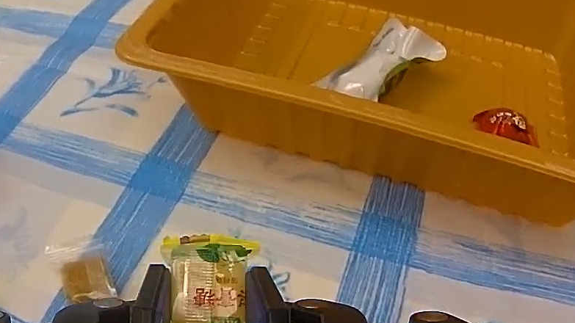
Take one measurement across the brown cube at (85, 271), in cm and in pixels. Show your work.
True size ≈ 2.2 cm
Edges: (59, 280), (107, 264)
Size in pixels = sqrt((107 - 59)^2 + (280 - 264)^2) = 51 px
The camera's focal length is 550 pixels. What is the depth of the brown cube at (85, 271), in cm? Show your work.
Distance = focal length * true size / size in pixels = 550 * 2.2 / 51 = 23.7 cm
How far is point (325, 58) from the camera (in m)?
0.350
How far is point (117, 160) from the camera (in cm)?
29.5
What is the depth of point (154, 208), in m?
0.271
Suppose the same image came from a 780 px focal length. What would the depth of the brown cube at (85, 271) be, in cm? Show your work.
Distance = focal length * true size / size in pixels = 780 * 2.2 / 51 = 33.6 cm
